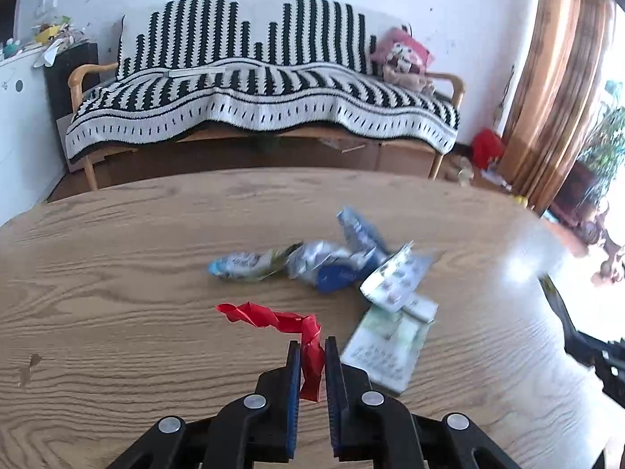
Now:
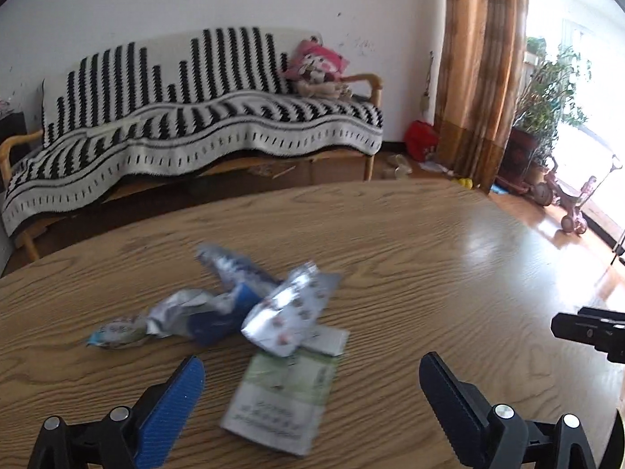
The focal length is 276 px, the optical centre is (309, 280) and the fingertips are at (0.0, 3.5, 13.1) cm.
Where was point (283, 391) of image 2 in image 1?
[389, 340]
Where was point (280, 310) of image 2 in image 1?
[386, 276]
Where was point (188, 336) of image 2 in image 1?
[312, 282]
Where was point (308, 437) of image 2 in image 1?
[405, 379]
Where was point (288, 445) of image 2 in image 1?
[392, 384]
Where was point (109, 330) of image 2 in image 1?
[232, 262]
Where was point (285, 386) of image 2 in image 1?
[391, 337]
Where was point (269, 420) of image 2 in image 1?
[378, 361]
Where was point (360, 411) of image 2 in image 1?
[437, 369]
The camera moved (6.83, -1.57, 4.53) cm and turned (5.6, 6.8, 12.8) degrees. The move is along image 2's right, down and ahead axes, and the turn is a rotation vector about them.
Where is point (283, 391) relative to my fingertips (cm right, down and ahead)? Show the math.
In image 1: (389, 340)
Lens distortion: too large to triangulate
Depth ≈ 16.8 cm
Right of the camera ≈ -1.7 cm
Down from the camera ≈ 7.3 cm
From the fingertips = (right, down, depth) - fingertips = (-1.7, 7.3, 16.8) - (0.0, 3.5, 13.1) = (-1.7, 3.8, 3.7) cm
Between the fingers? no
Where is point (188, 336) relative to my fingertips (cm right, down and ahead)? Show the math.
In image 1: (312, 282)
Lens distortion: too large to triangulate
Depth ≈ 18.9 cm
Right of the camera ≈ -9.0 cm
Down from the camera ≈ 4.2 cm
From the fingertips = (right, down, depth) - fingertips = (-9.0, 4.2, 18.9) - (0.0, 3.5, 13.1) = (-9.0, 0.7, 5.8) cm
Between the fingers? no
